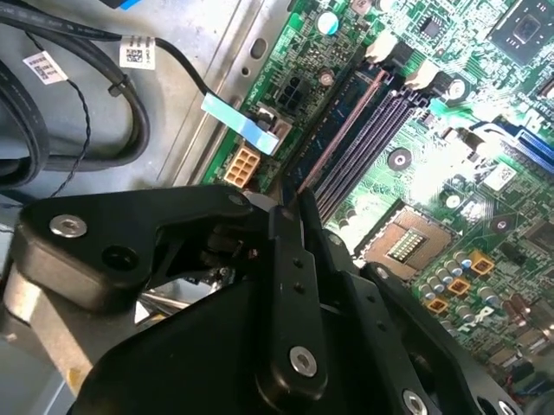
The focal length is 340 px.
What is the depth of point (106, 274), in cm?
6.4
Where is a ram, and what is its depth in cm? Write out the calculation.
Location: (334, 143)
Endpoints: (291, 177), (383, 70)
Span in pixels = sqrt((383 - 291)**2 + (177 - 70)**2) = 141 px
Actual span ~ 5.9 cm
Depth = focal length * actual span / span in pixels = 340 * 5.9 / 141 = 14.2 cm
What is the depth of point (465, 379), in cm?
8.1
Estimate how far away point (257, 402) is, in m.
0.06
